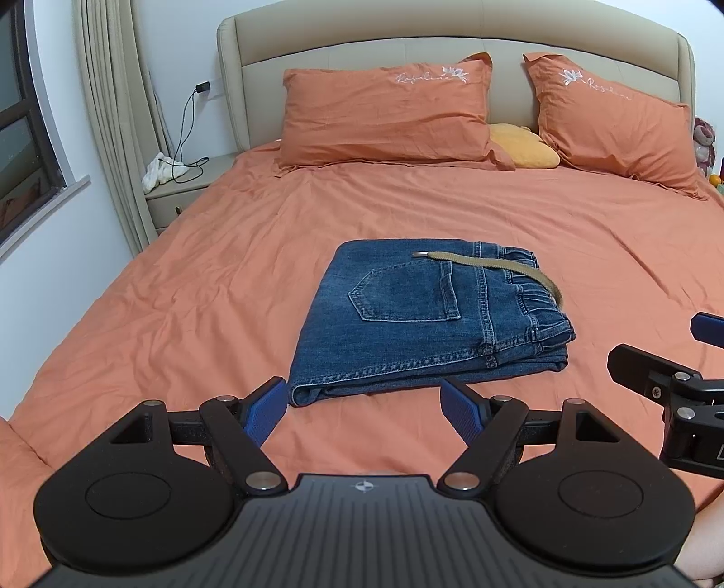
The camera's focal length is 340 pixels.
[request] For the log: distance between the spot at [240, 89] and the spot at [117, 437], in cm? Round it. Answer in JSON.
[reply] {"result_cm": 141}
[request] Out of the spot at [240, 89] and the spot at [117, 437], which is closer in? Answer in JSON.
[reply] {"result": "spot at [117, 437]"}
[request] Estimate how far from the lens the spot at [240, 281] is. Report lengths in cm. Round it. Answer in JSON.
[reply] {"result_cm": 46}
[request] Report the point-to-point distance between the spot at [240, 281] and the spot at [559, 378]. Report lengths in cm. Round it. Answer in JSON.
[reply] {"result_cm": 42}
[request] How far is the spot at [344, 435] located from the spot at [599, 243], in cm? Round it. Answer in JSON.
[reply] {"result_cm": 47}
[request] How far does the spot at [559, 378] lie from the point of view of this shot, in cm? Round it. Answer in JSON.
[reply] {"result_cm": 27}
